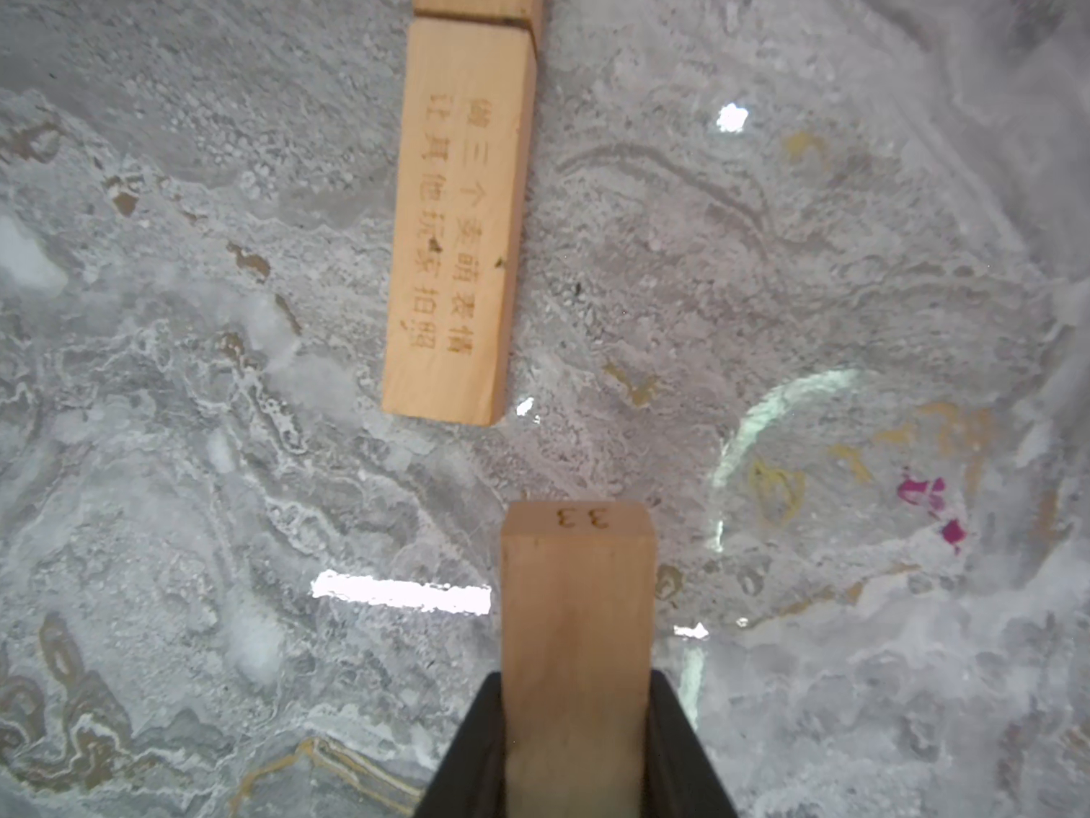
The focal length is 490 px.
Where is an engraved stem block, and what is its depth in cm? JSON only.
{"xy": [458, 224], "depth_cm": 10.1}
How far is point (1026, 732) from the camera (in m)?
0.123
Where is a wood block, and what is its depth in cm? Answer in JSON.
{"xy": [577, 585], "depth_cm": 7.8}
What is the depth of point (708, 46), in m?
0.108
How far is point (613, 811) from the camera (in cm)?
8.5
